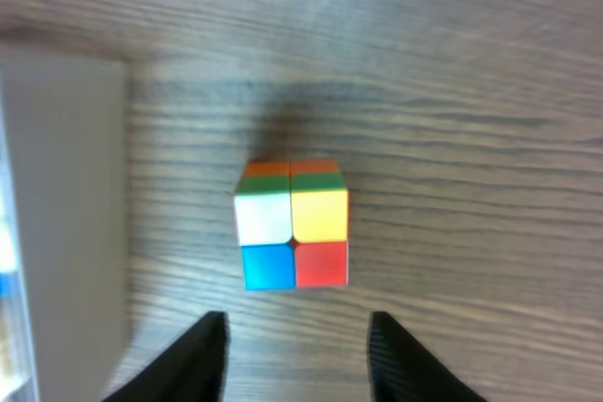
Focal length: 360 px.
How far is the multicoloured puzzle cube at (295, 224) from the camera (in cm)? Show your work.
Actual size ≈ 4.8 cm
Edges: (237, 227), (347, 222)
Size in the image = sqrt((347 - 237)^2 + (227 - 222)^2) = 110 px
Depth = focal length * actual size / size in the image = 360 * 4.8 / 110 = 15.7 cm
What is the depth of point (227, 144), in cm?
19.8
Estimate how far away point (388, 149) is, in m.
0.200
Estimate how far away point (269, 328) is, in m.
0.243
